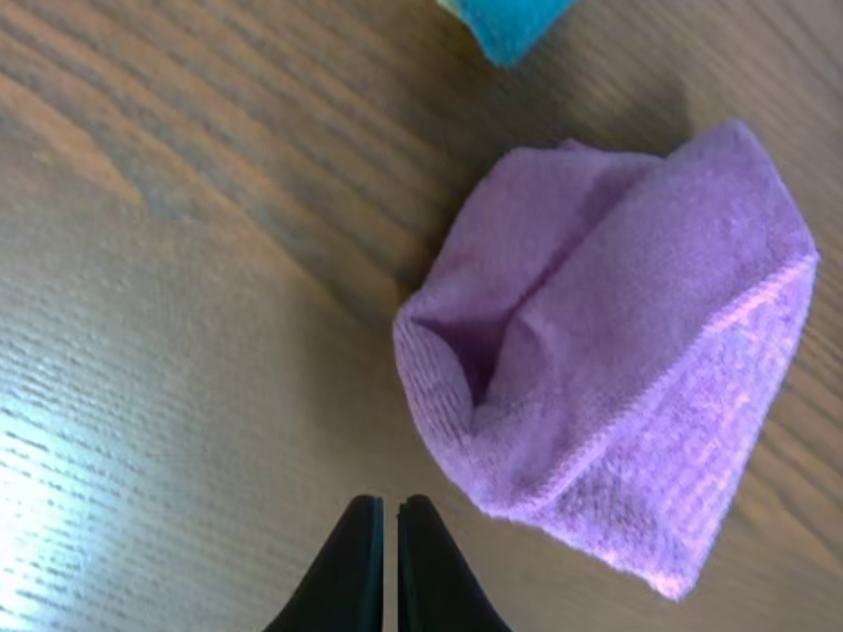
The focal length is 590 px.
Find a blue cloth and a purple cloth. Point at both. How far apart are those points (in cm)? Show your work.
Blue cloth: pixel (509, 13), depth ≈ 17.9 cm
Purple cloth: pixel (596, 329), depth ≈ 16.5 cm
Gap across the image ≈ 9.8 cm
Depth gap = 17.9 - 16.5 = 1.4 cm
Straight-line distance = √(gap across the image² + depth gap²) = √(9.8² + 1.4²) = 9.9 cm
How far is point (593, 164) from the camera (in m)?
0.19
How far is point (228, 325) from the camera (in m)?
0.19
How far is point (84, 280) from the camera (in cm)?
18.0
